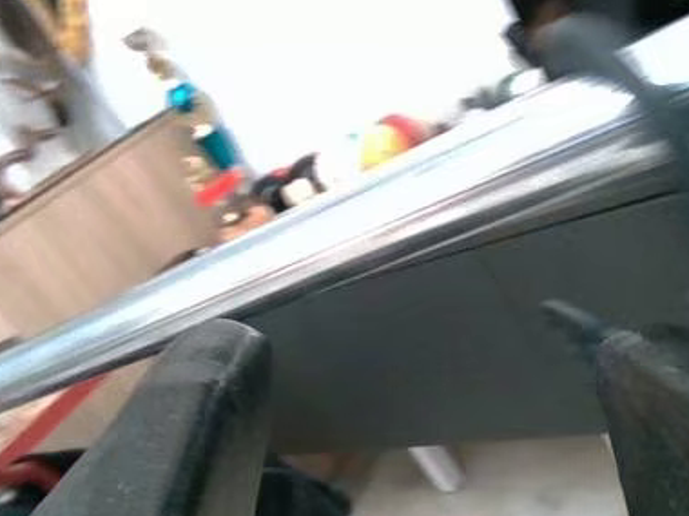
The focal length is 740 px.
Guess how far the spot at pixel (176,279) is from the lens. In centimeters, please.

21.0 cm

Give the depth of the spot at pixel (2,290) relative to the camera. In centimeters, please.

120.1 cm

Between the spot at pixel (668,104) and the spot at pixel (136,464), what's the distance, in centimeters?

10.8 cm

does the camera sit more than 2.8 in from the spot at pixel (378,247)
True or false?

true

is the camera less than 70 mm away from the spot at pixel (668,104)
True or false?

false

